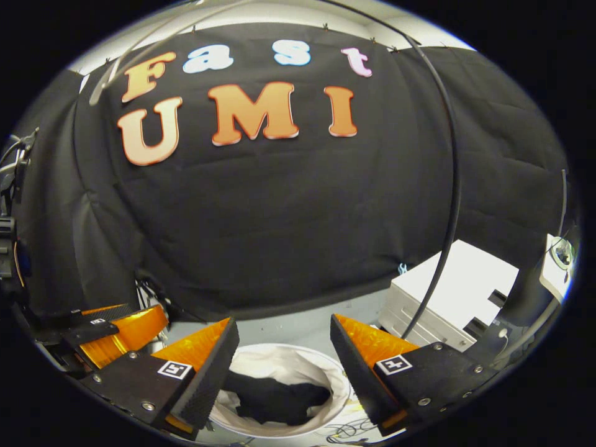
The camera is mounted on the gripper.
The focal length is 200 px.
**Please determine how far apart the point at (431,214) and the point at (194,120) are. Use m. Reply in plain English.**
The point at (431,214) and the point at (194,120) are 1.450 m apart.

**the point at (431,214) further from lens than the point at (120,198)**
Yes

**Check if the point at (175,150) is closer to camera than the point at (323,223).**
Yes

